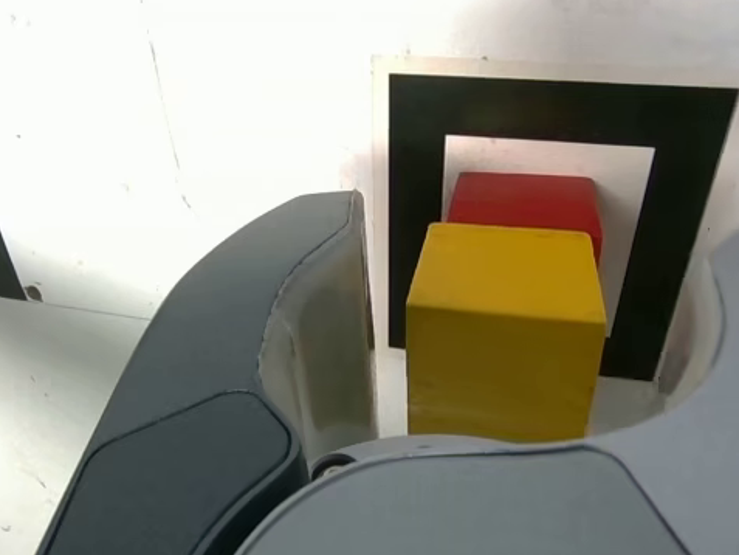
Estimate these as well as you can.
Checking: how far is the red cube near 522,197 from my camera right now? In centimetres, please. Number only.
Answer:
17.3
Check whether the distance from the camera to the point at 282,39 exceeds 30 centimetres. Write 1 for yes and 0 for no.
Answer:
0
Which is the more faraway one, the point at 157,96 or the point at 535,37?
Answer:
point at 157,96
